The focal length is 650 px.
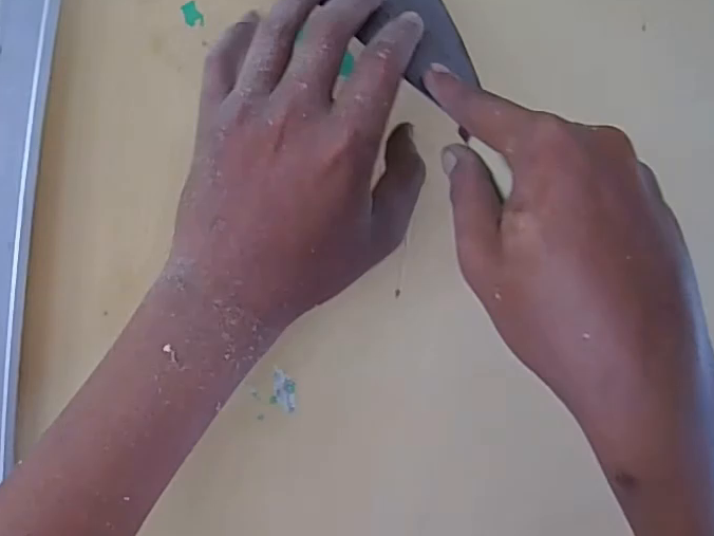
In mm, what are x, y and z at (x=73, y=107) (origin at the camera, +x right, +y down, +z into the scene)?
(-113, -71, 249)

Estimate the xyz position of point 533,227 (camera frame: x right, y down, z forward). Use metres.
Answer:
(0.051, -0.013, 0.183)

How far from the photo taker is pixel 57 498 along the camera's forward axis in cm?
18.7

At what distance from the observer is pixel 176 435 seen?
0.724 ft

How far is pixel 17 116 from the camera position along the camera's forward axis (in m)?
0.23

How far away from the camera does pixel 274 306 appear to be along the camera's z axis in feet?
0.81

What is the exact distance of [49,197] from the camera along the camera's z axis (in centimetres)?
24.9

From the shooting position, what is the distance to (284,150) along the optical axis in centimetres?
23.3

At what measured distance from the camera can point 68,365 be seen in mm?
260

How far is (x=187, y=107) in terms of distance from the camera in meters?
0.27

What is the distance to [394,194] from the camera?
0.881 ft

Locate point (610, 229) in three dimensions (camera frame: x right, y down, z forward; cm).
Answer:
(7.3, -1.3, 17.6)
